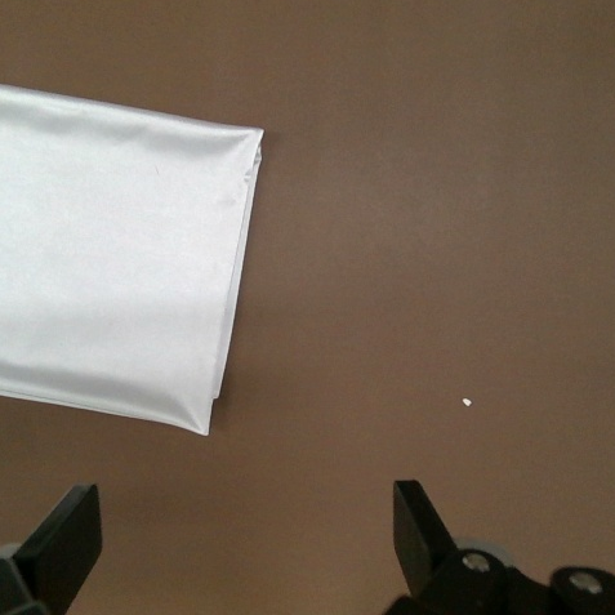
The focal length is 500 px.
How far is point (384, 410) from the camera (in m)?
0.587
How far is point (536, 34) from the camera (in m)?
0.545
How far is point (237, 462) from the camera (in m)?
0.595
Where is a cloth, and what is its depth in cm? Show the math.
Pixel: (56, 237)
Edges: (14, 396), (66, 97)
Span in pixels = sqrt((66 - 14)**2 + (396 - 97)**2) = 303 px
Actual span ~ 34.7 cm
Distance from the camera = focal length * actual span / span in pixels = 500 * 34.7 / 303 = 57.3 cm
